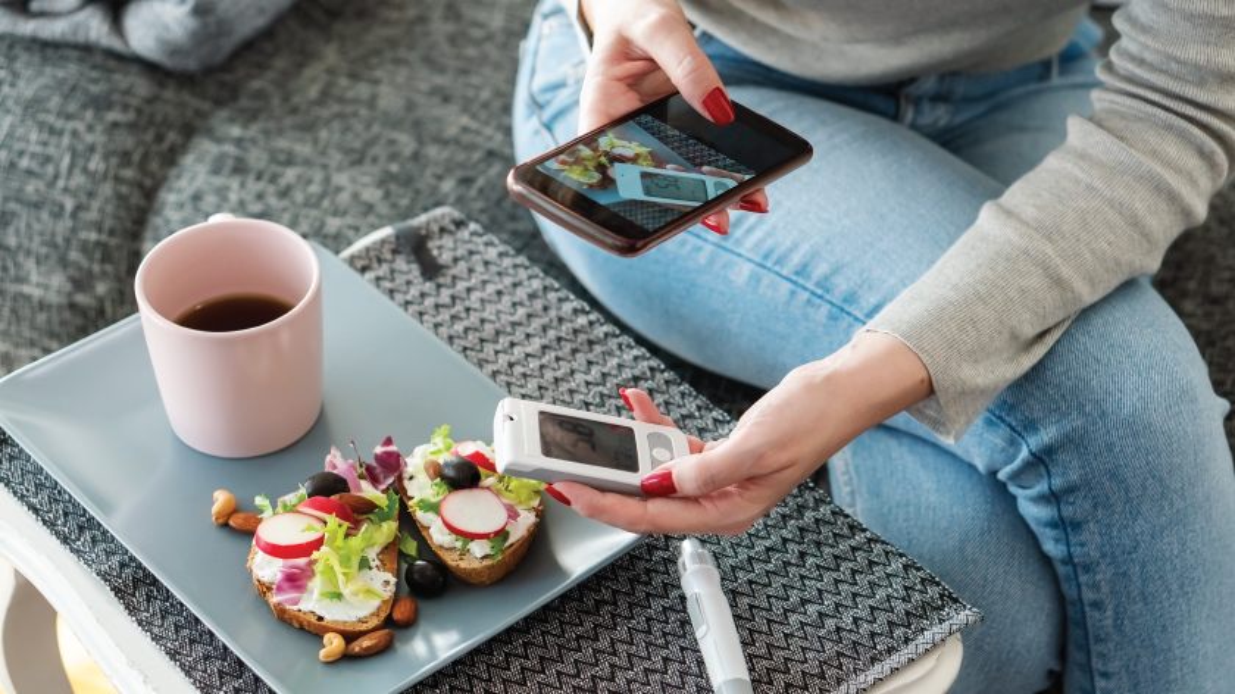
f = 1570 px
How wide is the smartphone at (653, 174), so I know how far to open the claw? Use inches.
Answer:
2.5
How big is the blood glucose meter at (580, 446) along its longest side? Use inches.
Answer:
3.4
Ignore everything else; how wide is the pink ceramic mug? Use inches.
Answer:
3.1
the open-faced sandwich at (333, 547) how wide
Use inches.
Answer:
2.5
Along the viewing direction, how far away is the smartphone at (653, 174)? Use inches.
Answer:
29.4
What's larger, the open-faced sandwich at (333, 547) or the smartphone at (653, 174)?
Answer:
smartphone
